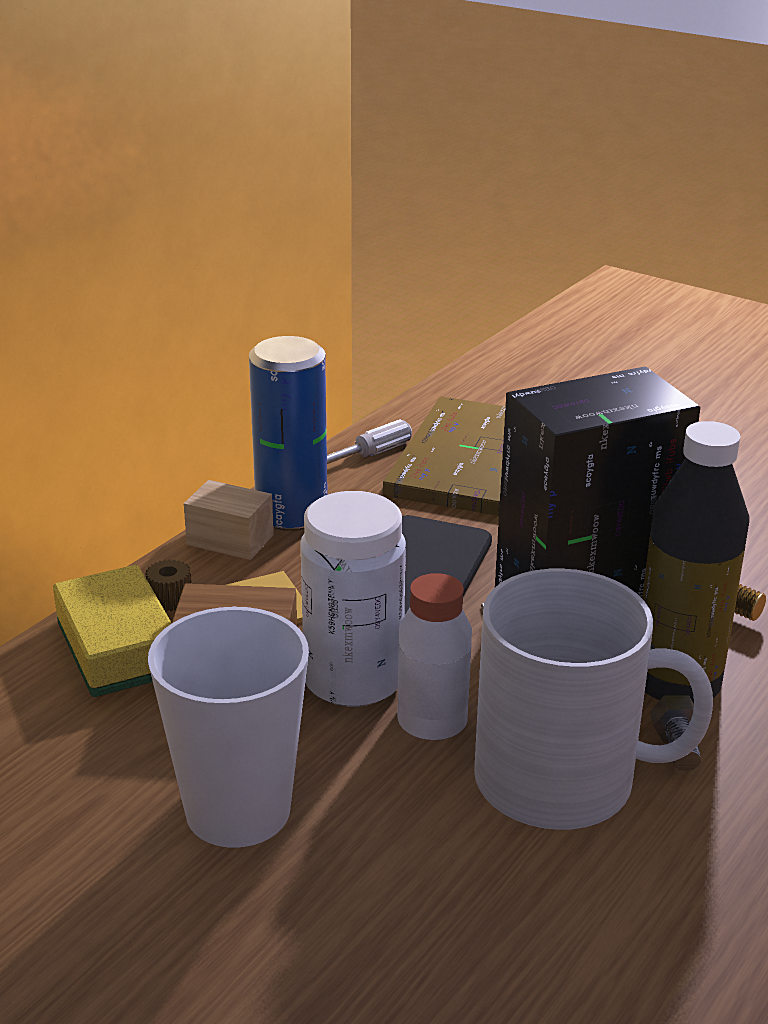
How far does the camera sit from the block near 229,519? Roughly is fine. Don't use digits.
Ninety-eight centimetres
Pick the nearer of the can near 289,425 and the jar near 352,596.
The jar
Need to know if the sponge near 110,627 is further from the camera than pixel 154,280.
No
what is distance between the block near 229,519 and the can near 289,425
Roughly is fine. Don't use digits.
Eight centimetres
